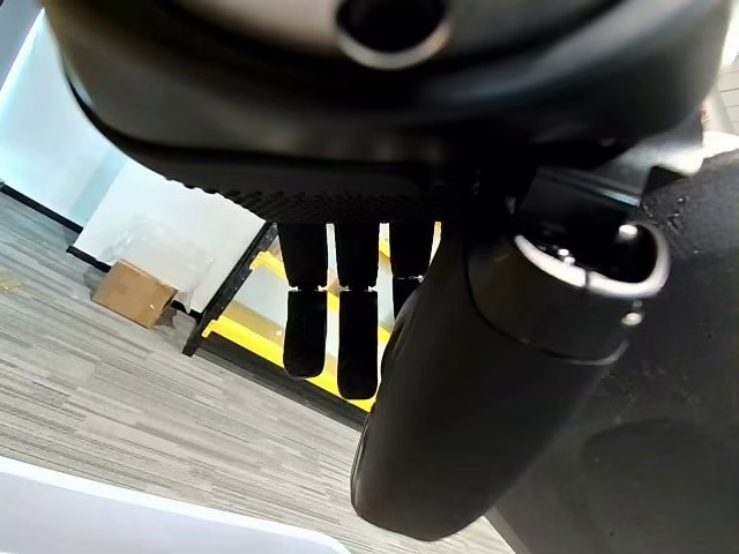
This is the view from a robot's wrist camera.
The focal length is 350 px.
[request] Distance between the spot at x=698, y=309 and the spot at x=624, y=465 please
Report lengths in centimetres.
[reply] 7.1 centimetres
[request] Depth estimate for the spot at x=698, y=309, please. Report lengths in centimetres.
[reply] 11.4 centimetres
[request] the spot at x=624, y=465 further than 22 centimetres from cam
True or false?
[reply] false
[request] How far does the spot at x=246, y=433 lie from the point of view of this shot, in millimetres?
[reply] 1242 millimetres
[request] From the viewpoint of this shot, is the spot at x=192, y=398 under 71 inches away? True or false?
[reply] true
